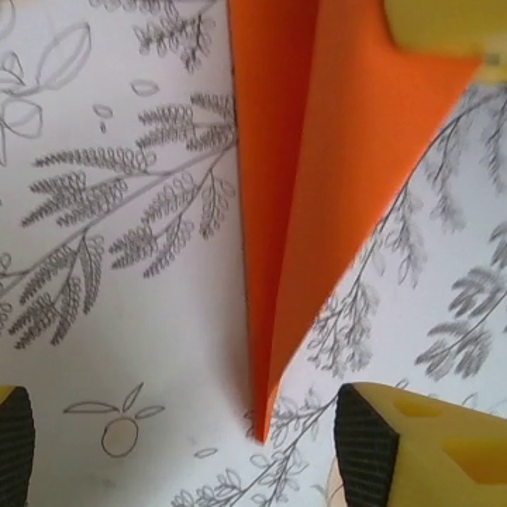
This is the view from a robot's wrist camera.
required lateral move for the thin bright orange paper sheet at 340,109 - Right
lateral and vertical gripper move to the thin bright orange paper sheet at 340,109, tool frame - Right: 34 mm; up: 39 mm
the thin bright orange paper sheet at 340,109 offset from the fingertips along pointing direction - 48 mm
